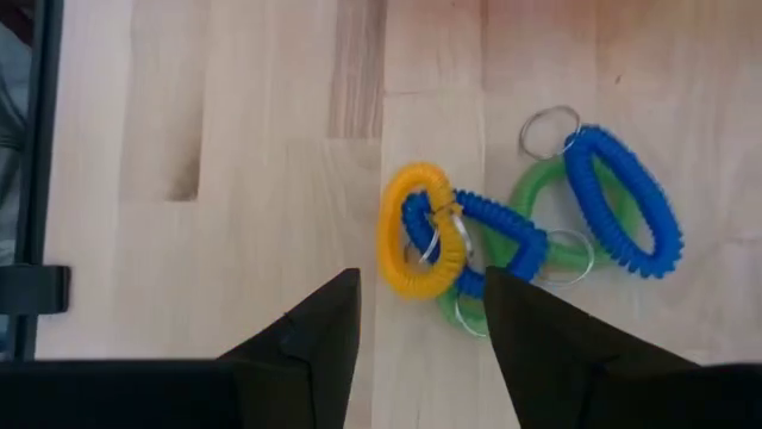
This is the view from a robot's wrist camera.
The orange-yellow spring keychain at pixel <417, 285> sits 6.1 in from the camera.
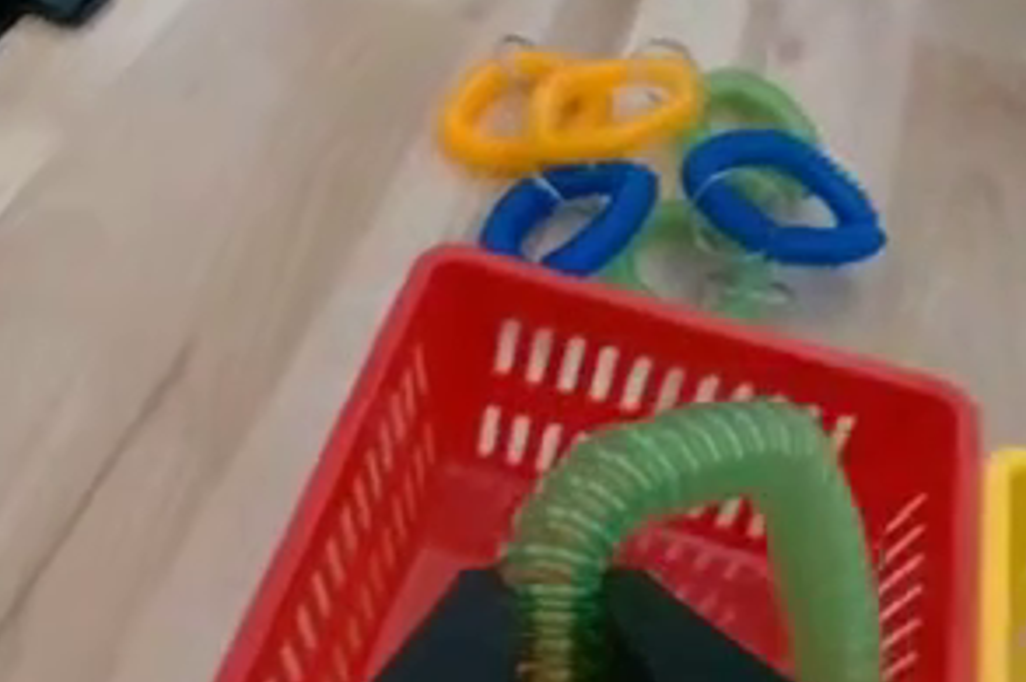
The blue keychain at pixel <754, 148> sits 12.1 in from the camera.
